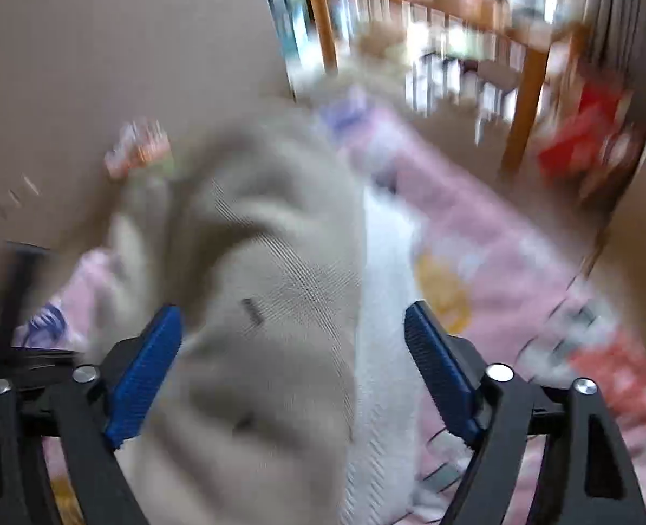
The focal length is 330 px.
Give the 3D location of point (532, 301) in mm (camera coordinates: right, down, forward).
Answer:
(237, 51, 324)

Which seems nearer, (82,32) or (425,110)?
(82,32)

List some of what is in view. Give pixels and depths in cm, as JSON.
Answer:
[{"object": "white knit garment", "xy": [385, 370], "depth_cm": 21.9}, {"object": "pink blanket", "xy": [510, 250], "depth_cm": 36.0}]

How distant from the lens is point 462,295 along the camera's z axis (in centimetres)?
34.7

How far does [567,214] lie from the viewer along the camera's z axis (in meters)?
0.88

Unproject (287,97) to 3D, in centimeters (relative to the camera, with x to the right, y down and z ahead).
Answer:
(-15.4, -74.4, 137.9)

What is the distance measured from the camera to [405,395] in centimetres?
22.0

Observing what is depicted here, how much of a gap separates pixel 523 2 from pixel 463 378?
1.16m

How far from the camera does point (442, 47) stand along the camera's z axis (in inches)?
43.02

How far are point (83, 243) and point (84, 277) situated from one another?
952 millimetres

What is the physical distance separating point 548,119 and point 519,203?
382 mm

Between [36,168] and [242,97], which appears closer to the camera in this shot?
[36,168]

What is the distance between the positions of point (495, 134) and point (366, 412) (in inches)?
49.50

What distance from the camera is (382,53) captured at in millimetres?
1242

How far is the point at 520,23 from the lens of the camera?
623mm

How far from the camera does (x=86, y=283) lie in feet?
1.33

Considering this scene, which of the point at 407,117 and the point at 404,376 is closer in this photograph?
the point at 404,376

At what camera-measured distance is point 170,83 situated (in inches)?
39.52
